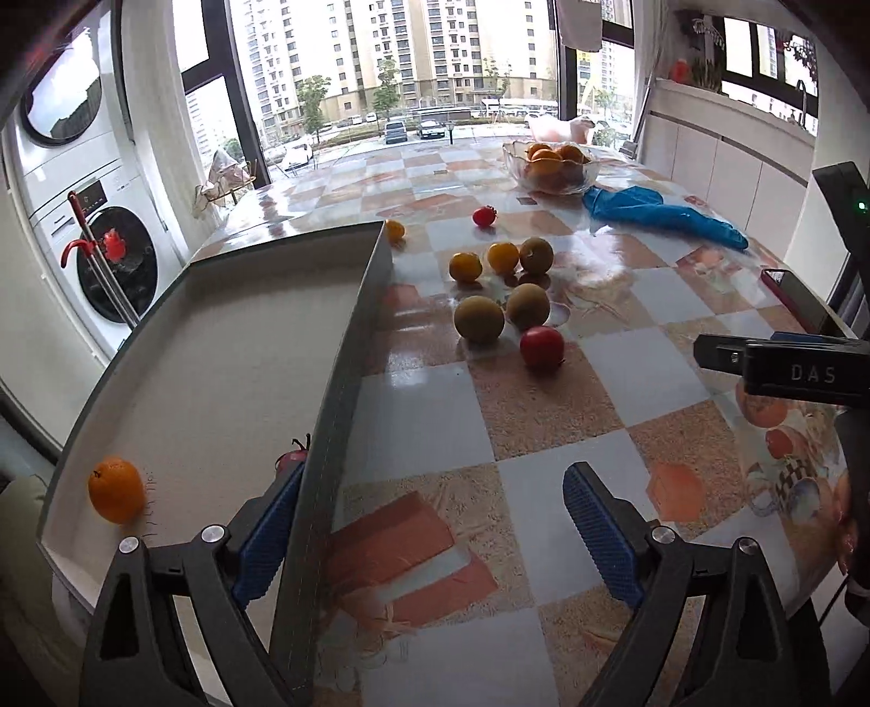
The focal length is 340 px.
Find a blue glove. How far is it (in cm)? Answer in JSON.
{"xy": [635, 204], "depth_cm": 29.5}
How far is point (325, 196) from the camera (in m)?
0.42
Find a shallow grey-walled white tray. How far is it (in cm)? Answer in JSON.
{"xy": [249, 354], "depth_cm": 19.8}
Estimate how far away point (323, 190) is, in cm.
44.4
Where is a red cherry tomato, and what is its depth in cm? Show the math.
Pixel: (542, 345)
Edge pixels: (542, 326), (542, 369)
Apparent size = 369 - 326 = 43 px
True size ~ 2.1 cm
Depth = focal length * true size / apparent size = 340 * 2.1 / 43 = 16.6 cm
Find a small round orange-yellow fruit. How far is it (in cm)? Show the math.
Pixel: (466, 268)
Edge pixels: (448, 267), (482, 267)
Apparent size = 482 - 448 = 34 px
True size ~ 2.2 cm
Depth = focal length * true size / apparent size = 340 * 2.2 / 34 = 22.0 cm
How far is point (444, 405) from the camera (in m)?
0.16
